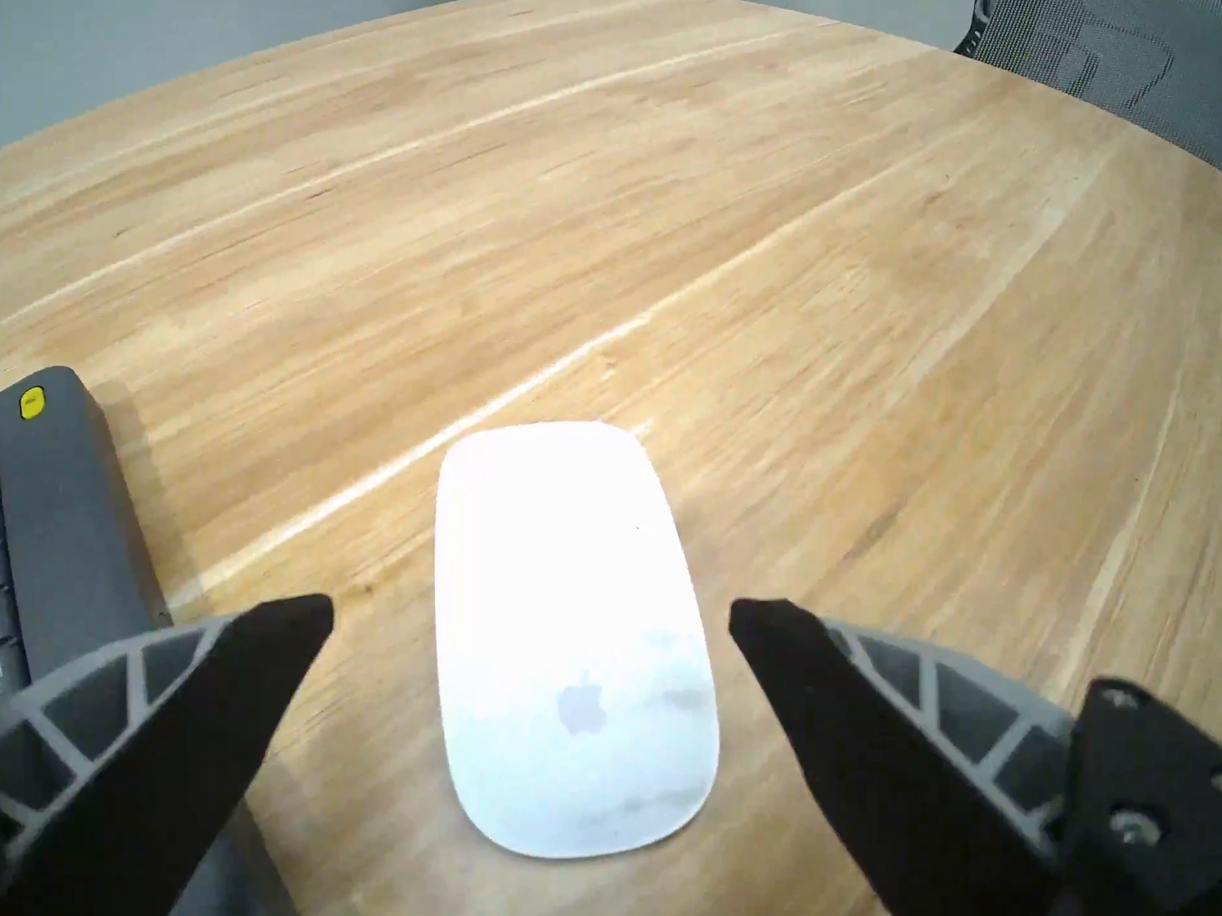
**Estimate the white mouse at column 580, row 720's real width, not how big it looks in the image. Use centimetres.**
5.7 cm

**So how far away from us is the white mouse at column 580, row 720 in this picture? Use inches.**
4.8 in

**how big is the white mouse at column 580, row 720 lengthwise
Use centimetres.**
10.7 cm

